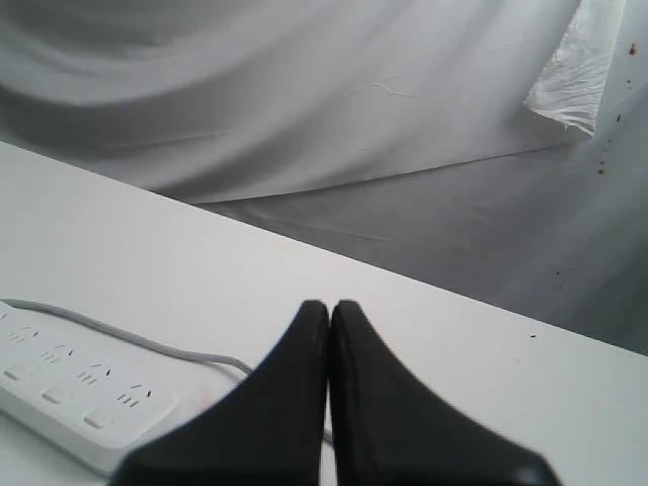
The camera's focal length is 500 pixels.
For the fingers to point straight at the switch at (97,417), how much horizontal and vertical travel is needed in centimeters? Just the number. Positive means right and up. [-15.8, -18.0]
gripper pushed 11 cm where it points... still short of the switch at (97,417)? Yes
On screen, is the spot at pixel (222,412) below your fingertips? Yes
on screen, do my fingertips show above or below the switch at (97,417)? Above
